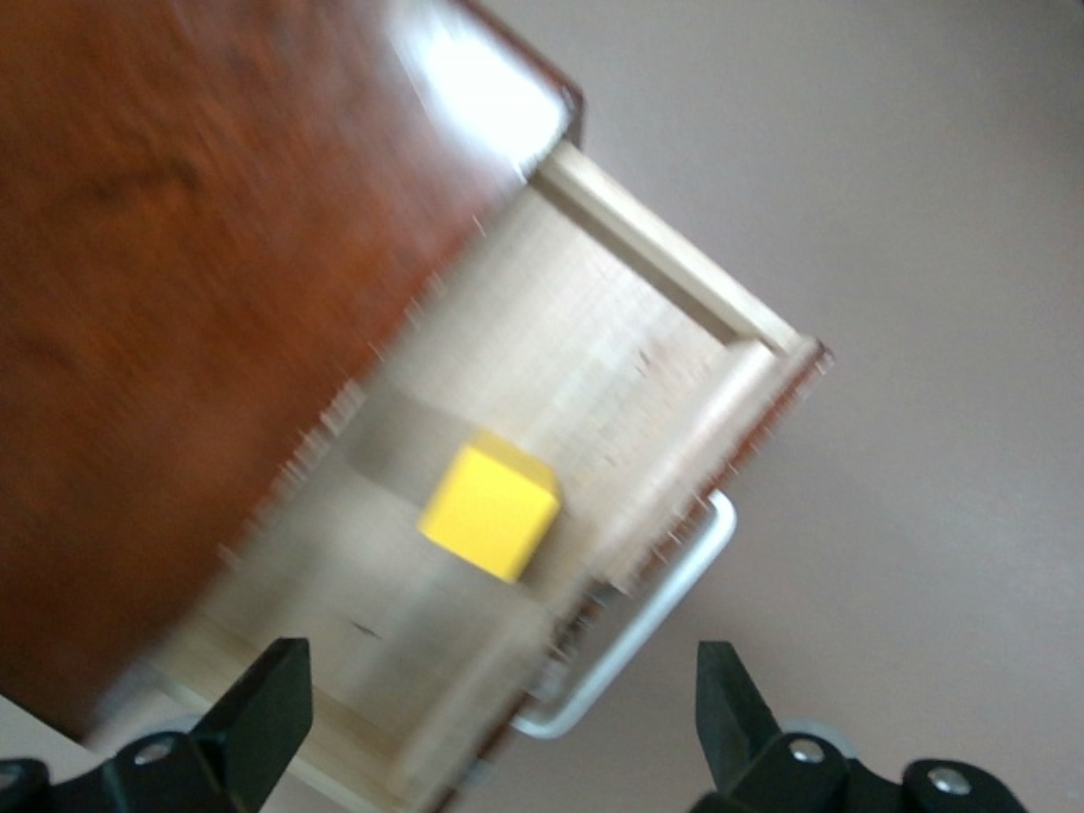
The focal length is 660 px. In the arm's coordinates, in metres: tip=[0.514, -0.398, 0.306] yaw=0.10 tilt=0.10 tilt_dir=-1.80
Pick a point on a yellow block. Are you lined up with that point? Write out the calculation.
Yellow block: pixel (495, 503)
Spot straight below the gripper: (534, 494)
Error right in the picture ≈ -0.019 m
Error up in the picture ≈ -0.004 m
Picture right, in the arm's axes = (cos(yaw), sin(yaw)) = (cos(0.10), sin(0.10)) = (0.995, 0.100)
Picture up, in the arm's axes = (-sin(yaw), cos(yaw)) = (-0.100, 0.995)
Move = error right · picture right + error up · picture up = -0.019 · (0.995, 0.100) + (-0.004) · (-0.100, 0.995) = (-0.019, -0.006) m
New position = tip + move = (0.514, -0.398) + (-0.019, -0.006) = (0.495, -0.404) m
Distance to move = √((-0.019)² + (-0.006)²) = 0.01992 m
Lined up (within 0.02 m)? 0.01992 < 0.02, so yes
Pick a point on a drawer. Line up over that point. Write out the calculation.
Drawer: pixel (585, 337)
Spot straight below the gripper: (534, 494)
Error right in the picture ≈ 0.025 m
Error up in the picture ≈ 0.068 m
Picture right, in the arm's axes = (cos(yaw), sin(yaw)) = (cos(0.10), sin(0.10)) = (0.995, 0.100)
Picture up, in the arm's axes = (-sin(yaw), cos(yaw)) = (-0.100, 0.995)
Move = error right · picture right + error up · picture up = 0.025 · (0.995, 0.100) + 0.068 · (-0.100, 0.995) = (0.018, 0.070) m
New position = tip + move = (0.514, -0.398) + (0.018, 0.070) = (0.532, -0.328) m
Distance to move = √(0.018² + 0.070²) = 0.072 m
Lined up before moving (within 0.02 m)? 0.072 ≥ 0.02, so no
